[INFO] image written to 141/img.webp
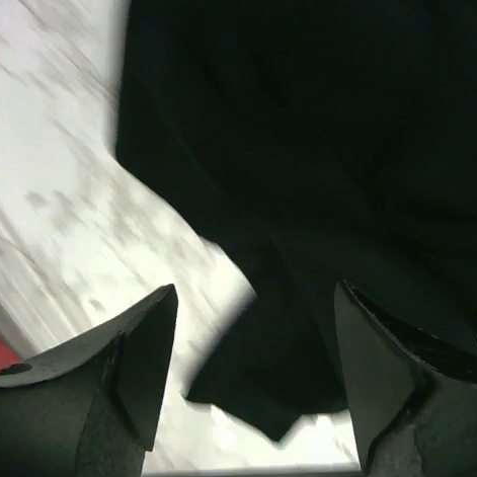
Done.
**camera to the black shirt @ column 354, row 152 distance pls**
That's 0.227 m.

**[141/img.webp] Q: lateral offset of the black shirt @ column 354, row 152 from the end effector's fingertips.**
Something like 0.057 m right.

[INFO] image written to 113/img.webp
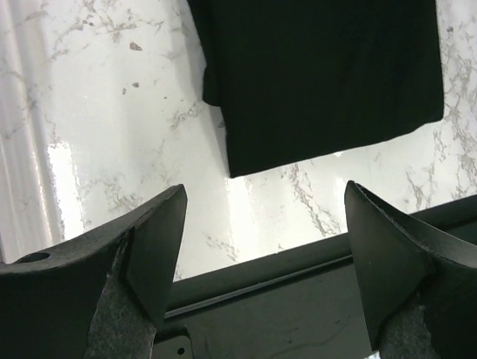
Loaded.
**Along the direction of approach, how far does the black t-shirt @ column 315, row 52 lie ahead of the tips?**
0.219 m ahead.

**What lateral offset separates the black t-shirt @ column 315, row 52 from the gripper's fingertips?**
Around 0.051 m right.

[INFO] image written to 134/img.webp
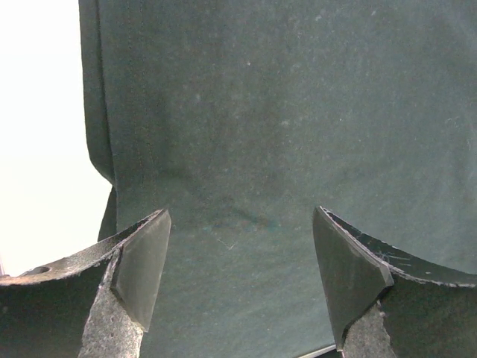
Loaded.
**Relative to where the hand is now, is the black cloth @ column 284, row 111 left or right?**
Right!

